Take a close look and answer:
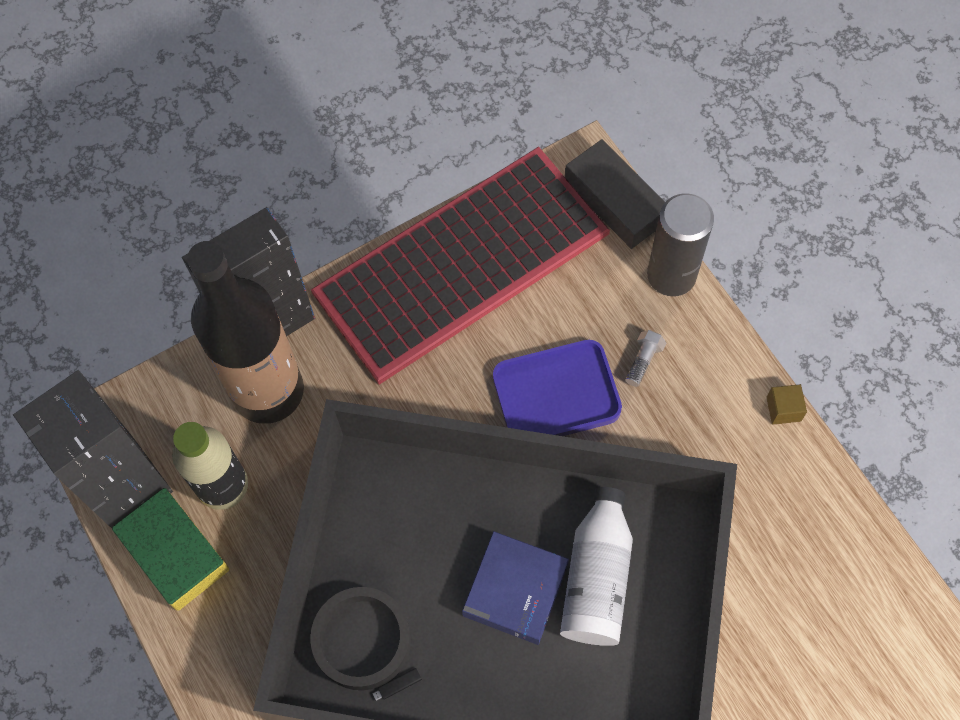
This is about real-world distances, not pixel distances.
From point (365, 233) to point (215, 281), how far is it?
4.262 ft

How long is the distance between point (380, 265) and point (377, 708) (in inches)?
18.07

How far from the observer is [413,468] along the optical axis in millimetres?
1311

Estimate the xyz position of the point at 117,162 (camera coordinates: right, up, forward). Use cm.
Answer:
(-68.2, 37.2, 244.3)

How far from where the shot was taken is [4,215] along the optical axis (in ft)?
7.885

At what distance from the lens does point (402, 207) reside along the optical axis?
2.393 metres

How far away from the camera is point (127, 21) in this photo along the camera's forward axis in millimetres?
2567

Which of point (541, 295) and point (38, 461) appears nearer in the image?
point (541, 295)

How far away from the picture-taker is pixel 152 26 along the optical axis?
256.1 centimetres

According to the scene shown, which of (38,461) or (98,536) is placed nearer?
(98,536)

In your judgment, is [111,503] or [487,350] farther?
[487,350]

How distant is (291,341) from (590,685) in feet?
1.540

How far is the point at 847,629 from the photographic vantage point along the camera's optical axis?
1.243 metres

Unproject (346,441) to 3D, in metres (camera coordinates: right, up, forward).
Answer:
(-0.136, -0.083, 1.324)

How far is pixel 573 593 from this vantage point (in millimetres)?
1213

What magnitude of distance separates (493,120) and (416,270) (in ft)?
3.737

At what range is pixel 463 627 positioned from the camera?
49.15 inches
